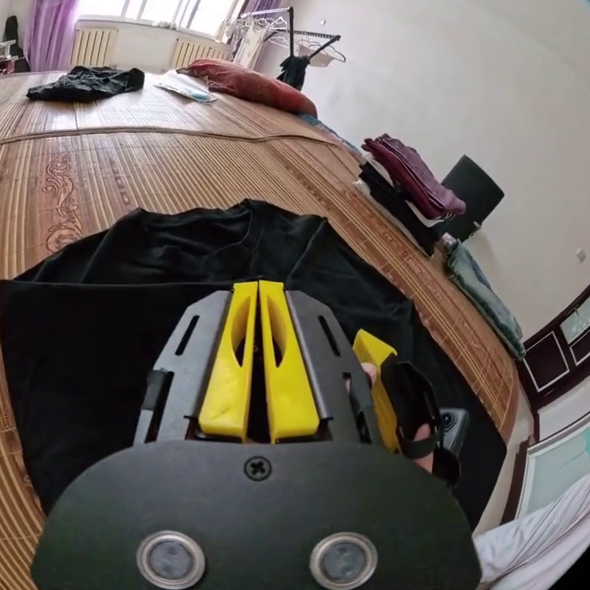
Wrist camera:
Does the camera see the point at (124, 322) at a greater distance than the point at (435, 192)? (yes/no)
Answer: No.
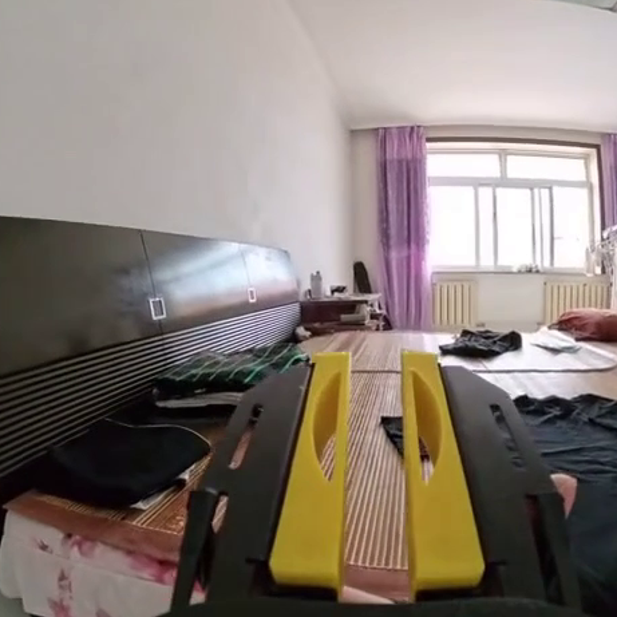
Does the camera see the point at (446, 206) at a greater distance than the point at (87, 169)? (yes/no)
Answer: Yes.
